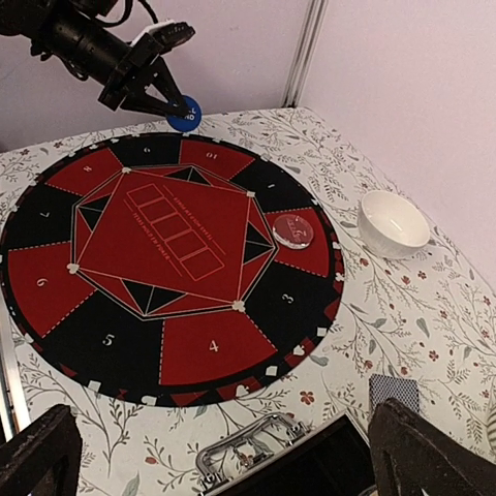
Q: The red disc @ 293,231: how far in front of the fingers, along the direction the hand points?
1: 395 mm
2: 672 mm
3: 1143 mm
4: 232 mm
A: 1
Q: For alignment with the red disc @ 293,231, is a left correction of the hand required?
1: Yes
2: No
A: 2
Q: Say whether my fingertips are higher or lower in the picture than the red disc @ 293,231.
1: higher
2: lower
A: 2
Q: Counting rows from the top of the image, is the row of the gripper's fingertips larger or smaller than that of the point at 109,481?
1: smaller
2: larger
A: 1
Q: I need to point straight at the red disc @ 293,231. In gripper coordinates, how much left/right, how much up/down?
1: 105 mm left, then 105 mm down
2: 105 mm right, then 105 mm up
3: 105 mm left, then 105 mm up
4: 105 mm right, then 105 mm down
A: 4
